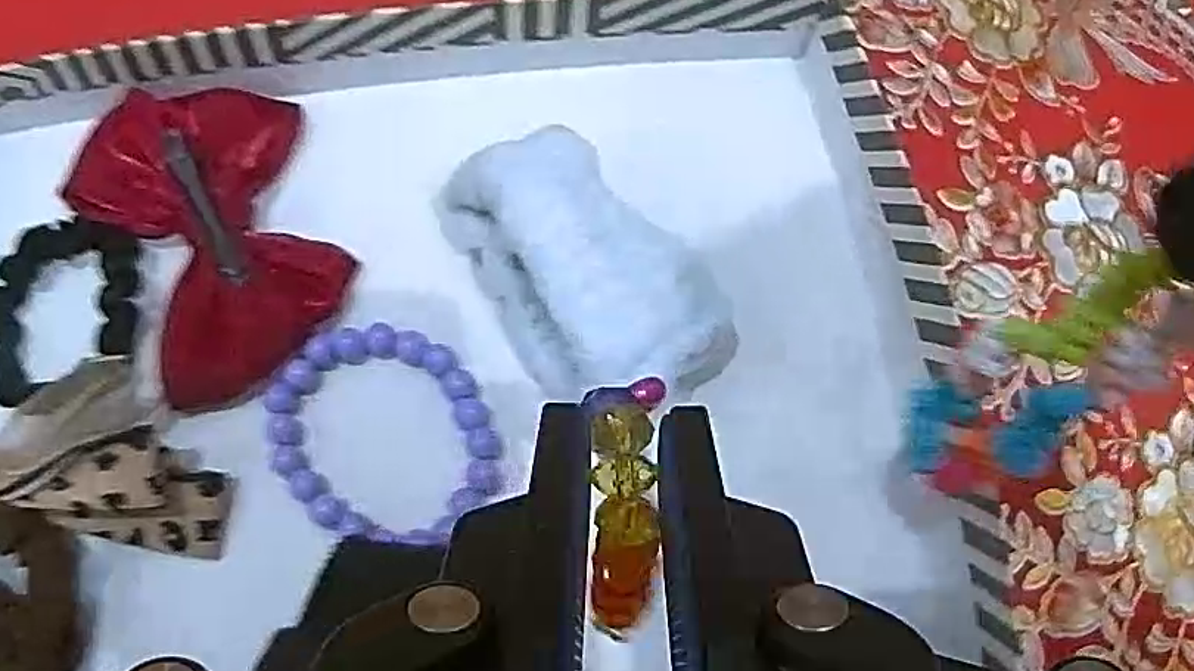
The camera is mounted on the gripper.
If paper is unrolled rightward across the image from beyond both, which of the white fluffy scrunchie at pixel 585,276 or the leopard bow at pixel 40,482 vanishes under it first?
Answer:
the leopard bow
Does hugging the right side of the frame give more or less clearance from the red bow at pixel 210,261 than hugging the left side?
Answer:
more
If you removed whichever of the white fluffy scrunchie at pixel 585,276 or the leopard bow at pixel 40,482 is further right in the image, which would remain?
Answer:
the leopard bow
If a level laser beam moves upward across the image from its bottom, which of the red bow at pixel 210,261 or the leopard bow at pixel 40,482 does it cross first?
Answer:
the leopard bow
On which side should I place a label so it sits over the black scrunchie at pixel 55,313, left or right?
Answer:
left
